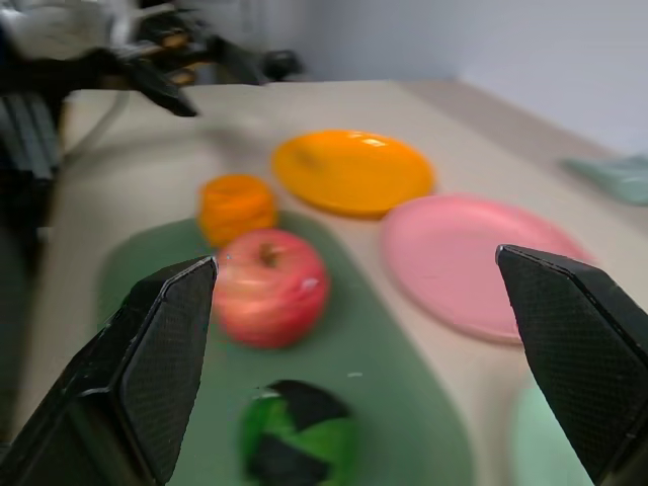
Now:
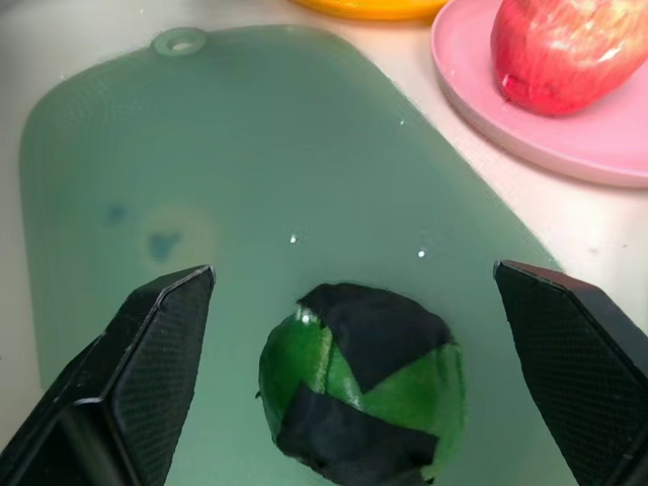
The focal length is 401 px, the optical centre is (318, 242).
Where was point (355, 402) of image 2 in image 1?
[289, 439]
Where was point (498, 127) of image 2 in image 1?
[417, 295]
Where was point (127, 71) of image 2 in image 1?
[175, 232]
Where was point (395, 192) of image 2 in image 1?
[344, 332]
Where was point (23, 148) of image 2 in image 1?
[97, 276]
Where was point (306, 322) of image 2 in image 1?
[268, 397]
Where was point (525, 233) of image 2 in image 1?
[429, 368]
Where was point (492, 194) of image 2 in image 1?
[410, 340]
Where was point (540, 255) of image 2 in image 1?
[437, 384]
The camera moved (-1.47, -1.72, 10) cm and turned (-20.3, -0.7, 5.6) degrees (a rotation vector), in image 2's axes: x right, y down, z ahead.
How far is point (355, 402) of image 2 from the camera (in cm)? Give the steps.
Same point in image 1: (289, 439)
Lens distortion: small
Without the rotation = (289, 439) rotated by (20.3, 0.7, -5.6) degrees = (307, 285)
Disparity in y = 285 - 402 = -117 px
Pixels from centre = 285 - 242 = 43 px
Depth = (focal length * move down - pixels from centre * move ahead) / disparity = (401 * (-1.72) - 43 * 10) / (-117) = (-689.72 - 430) / (-117) = -1119.72 / (-117) = 9.6 cm
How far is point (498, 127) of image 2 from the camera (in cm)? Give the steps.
Same point in image 1: (417, 295)
Lens distortion: small
Without the rotation = (417, 295) rotated by (20.3, 0.7, -5.6) degrees = (422, 141)
Disparity in x = 422 - 498 = -76 px
Pixels from centre = 422 - 318 = 104 px
Depth = (focal length * move right - pixels from centre * move ahead) / disparity = (401 * (-1.47) - 104 * 10) / (-76) = (-589.47 - 1040) / (-76) = -1629.47 / (-76) = 21.4 cm
